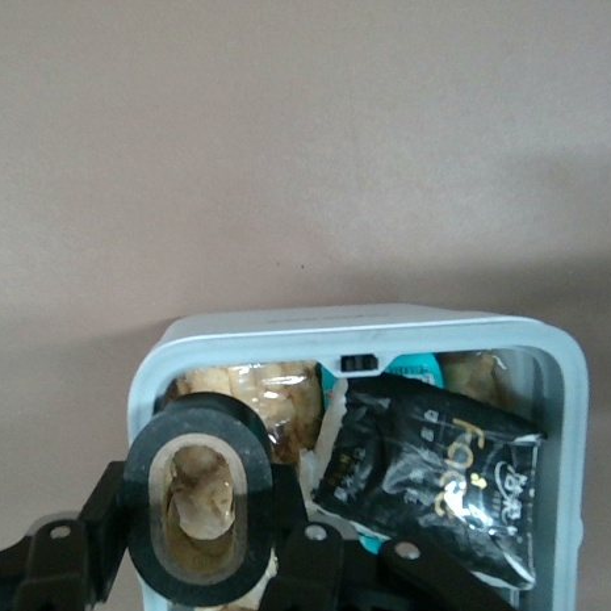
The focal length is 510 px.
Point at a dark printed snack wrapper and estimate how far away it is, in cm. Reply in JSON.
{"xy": [429, 460], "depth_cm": 17.1}
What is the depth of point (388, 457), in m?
0.173
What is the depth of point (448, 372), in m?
0.191
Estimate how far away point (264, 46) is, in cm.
25.9
